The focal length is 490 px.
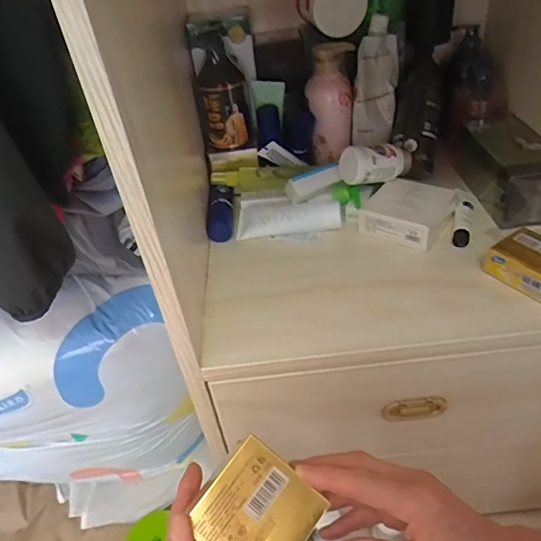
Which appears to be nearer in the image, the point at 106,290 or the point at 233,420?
the point at 233,420

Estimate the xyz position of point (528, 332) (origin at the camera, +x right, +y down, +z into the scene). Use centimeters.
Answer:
(26.4, 6.4, 50.2)

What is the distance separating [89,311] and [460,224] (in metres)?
0.504

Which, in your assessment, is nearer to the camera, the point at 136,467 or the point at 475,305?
the point at 475,305

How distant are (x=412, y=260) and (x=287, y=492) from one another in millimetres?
362

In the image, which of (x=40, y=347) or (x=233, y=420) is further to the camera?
(x=40, y=347)

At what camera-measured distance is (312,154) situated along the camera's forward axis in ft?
2.523

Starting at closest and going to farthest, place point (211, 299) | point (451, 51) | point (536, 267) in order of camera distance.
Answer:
point (536, 267) < point (211, 299) < point (451, 51)

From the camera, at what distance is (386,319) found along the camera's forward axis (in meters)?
0.533

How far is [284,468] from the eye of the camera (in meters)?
0.346

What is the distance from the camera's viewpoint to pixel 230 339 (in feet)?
1.782

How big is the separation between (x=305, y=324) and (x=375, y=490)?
235 millimetres

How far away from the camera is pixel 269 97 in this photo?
0.746 meters

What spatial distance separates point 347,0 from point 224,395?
529 mm

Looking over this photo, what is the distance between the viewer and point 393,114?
2.421ft

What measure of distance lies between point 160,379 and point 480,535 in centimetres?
47.8

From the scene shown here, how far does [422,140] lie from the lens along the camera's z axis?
71.1 cm

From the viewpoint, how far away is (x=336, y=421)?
59.0cm

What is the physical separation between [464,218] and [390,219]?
0.335 feet

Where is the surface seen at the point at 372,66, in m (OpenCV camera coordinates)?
(0.147, -0.295, 0.709)

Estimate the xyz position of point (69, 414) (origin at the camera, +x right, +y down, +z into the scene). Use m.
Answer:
(-0.282, 0.203, 0.687)

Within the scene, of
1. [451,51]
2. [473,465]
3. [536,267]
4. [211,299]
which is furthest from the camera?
[451,51]

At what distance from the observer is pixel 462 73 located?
777 millimetres
